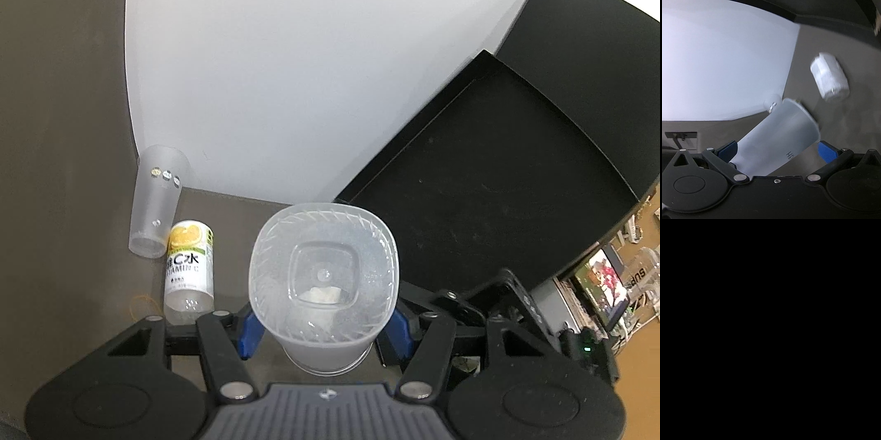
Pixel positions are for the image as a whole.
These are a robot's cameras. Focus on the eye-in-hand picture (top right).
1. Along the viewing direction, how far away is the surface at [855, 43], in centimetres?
20.8 cm
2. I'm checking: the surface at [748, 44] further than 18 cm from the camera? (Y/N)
Y
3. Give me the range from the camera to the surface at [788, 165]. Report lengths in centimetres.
37.8 cm
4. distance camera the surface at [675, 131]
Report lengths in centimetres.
52.1 cm
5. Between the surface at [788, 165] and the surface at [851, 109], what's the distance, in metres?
0.262 m
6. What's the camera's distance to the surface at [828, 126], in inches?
12.3 in
